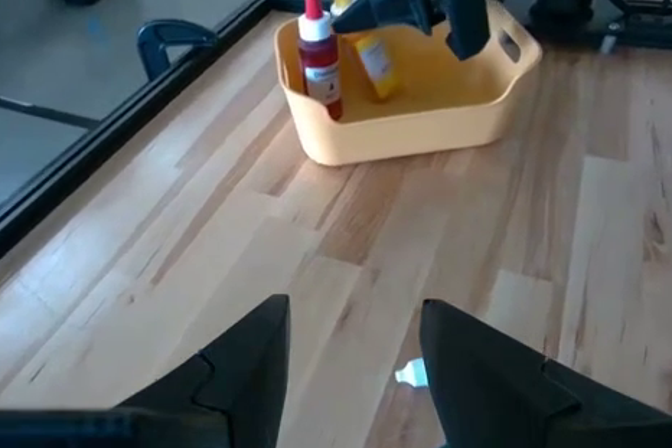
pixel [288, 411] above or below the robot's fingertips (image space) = Below.
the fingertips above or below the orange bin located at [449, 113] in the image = Below.
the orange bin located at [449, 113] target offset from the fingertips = Right: 90 mm; up: 24 mm; forward: 286 mm.
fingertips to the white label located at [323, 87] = 342 mm.
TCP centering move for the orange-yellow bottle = Right: 32 mm; up: 79 mm.
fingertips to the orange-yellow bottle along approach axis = 372 mm.
